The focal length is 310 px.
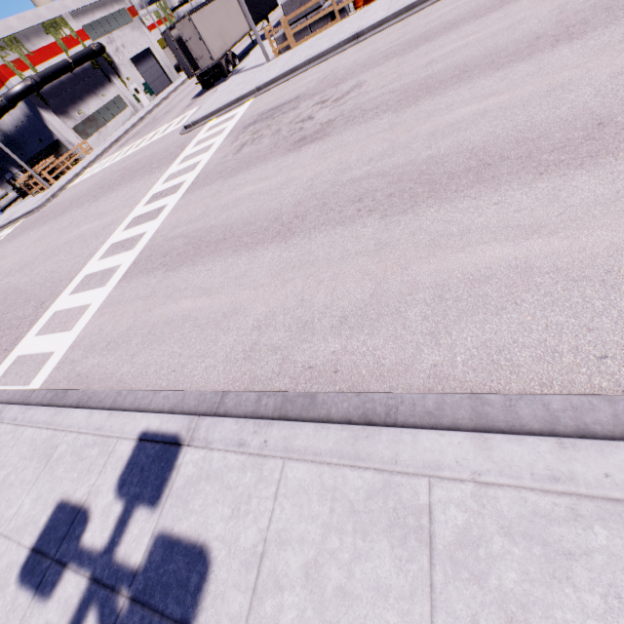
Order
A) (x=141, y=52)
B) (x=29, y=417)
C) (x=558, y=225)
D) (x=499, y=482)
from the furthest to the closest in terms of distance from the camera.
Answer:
(x=141, y=52) → (x=29, y=417) → (x=558, y=225) → (x=499, y=482)

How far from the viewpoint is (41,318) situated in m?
8.84

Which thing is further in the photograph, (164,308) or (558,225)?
(164,308)

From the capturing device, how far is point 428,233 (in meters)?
4.18

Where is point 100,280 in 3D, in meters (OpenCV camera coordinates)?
(-5.83, -0.88, 8.62)

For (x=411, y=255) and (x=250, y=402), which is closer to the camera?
(x=250, y=402)

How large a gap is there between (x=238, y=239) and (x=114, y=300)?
11.4 ft

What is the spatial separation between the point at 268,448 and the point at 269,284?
2.74m

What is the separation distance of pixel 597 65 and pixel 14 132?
158 ft

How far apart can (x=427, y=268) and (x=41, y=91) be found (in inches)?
1734

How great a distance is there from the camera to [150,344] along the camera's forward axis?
18.1ft

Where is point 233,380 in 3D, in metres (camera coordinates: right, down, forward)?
(-1.03, 0.90, 4.09)

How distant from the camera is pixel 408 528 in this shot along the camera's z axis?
7.03 feet

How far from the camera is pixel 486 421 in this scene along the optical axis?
2.50 metres

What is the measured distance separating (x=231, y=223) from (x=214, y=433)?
5103 millimetres

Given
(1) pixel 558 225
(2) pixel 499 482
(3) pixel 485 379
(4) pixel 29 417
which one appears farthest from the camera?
(4) pixel 29 417

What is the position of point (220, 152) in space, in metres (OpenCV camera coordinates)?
(-3.30, -5.78, 11.30)

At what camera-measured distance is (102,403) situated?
16.2 feet

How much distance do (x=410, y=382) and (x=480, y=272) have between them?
1.50 metres

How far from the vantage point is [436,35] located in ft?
29.1

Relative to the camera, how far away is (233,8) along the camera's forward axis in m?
23.8

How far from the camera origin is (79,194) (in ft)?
66.2

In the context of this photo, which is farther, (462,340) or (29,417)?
(29,417)
